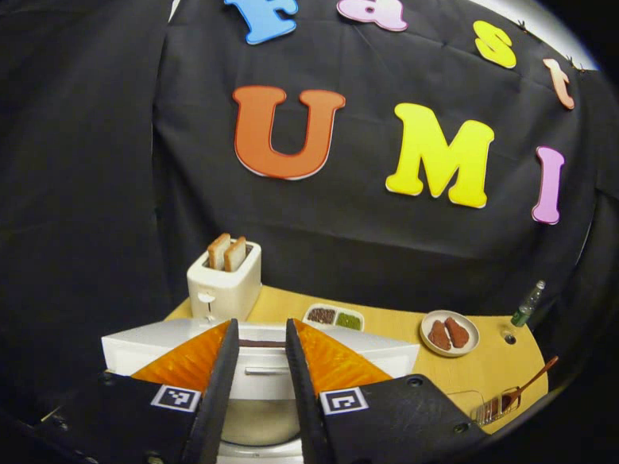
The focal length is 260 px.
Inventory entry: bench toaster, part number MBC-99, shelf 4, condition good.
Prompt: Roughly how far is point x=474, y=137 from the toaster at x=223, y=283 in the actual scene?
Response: 0.777 metres.

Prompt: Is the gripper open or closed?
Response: The gripper is open, with a gap between its two fingers.

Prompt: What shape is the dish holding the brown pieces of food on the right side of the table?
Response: The dish is round.

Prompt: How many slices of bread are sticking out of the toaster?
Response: Two slices of bread are sticking out of it.

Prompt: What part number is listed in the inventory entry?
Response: MBC-99

